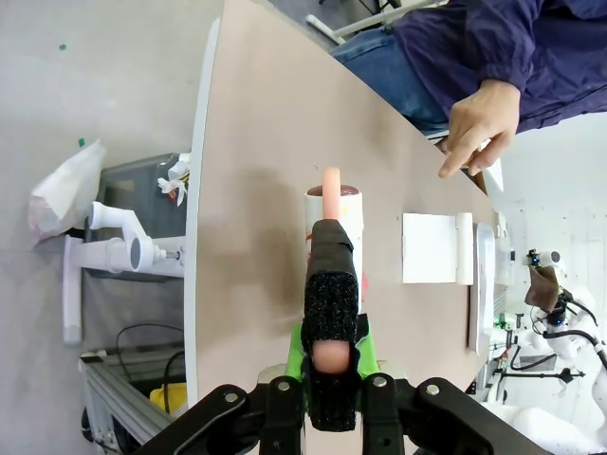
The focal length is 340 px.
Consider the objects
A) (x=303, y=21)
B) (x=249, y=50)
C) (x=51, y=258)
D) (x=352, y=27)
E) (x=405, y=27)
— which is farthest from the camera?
(x=352, y=27)

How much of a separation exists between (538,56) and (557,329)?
3.004ft

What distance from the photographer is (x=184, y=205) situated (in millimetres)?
647

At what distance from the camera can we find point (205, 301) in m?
0.226

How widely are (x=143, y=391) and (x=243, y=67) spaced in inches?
33.27

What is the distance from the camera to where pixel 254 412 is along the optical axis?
93mm

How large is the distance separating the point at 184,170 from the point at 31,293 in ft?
1.915

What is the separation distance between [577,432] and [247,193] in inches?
47.84

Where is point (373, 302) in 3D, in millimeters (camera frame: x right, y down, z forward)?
(76, 70, 409)

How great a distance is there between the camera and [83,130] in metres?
0.834

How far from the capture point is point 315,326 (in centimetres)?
11.3

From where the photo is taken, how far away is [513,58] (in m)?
0.362

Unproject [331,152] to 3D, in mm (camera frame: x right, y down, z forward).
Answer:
(22, -99, 352)

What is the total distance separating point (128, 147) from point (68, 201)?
0.364 meters

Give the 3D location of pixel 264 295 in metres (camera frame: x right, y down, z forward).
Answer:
(-0.037, 0.040, 0.271)

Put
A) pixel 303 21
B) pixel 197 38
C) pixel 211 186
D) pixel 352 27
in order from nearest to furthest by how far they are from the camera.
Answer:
pixel 211 186 < pixel 197 38 < pixel 303 21 < pixel 352 27

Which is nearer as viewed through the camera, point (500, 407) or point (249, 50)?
point (249, 50)

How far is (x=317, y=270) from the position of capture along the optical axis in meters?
0.117

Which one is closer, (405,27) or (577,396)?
(405,27)

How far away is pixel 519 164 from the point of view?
11.049 feet

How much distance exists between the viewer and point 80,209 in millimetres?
711

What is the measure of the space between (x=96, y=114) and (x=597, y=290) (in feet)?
13.865

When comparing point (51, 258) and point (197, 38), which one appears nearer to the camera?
point (51, 258)
